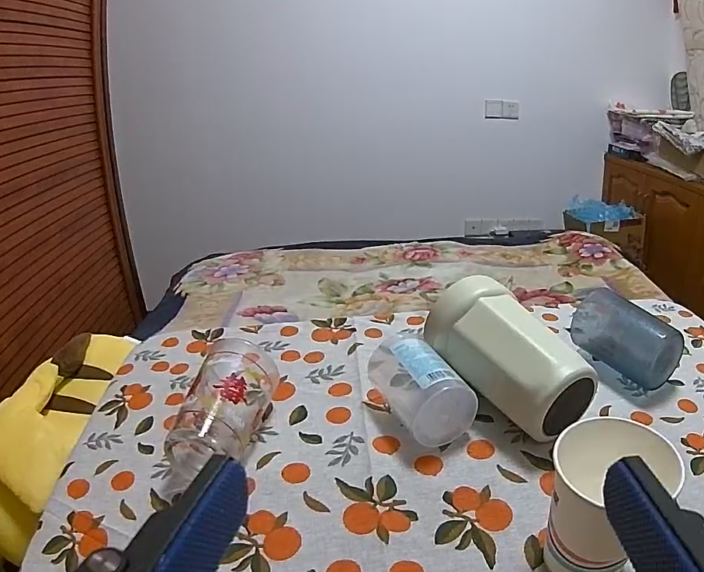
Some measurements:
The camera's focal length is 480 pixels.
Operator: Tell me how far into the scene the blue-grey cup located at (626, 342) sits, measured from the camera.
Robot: approximately 37.4 cm
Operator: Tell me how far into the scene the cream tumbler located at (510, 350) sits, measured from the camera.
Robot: approximately 33.3 cm
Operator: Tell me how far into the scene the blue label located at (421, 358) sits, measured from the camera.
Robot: approximately 35.2 cm
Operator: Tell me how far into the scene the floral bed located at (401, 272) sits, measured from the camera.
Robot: approximately 138.1 cm
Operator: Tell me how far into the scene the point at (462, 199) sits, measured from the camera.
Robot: approximately 232.0 cm
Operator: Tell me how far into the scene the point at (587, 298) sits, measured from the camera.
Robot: approximately 42.0 cm
